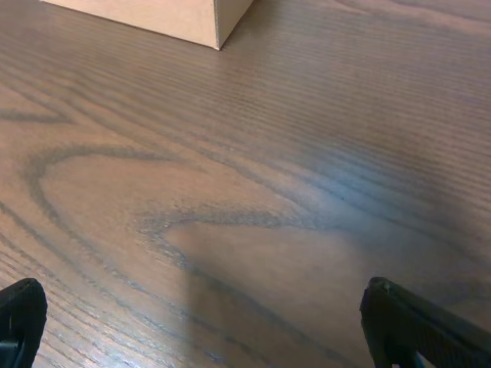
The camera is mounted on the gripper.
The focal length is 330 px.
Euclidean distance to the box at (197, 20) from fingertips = 21.2 centimeters.
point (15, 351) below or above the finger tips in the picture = Below.
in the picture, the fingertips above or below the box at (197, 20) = Below.
